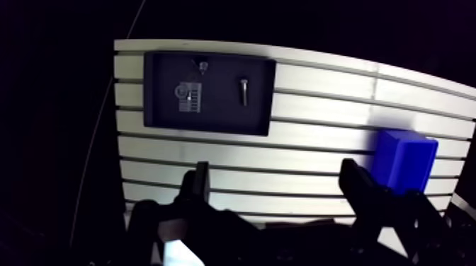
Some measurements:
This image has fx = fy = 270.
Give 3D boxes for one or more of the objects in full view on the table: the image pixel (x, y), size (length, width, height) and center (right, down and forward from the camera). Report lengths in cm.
- dark gray tray: [208, 92], [20.8, 13.1, 3.1], [-4.9, -6.4, 43.8] cm

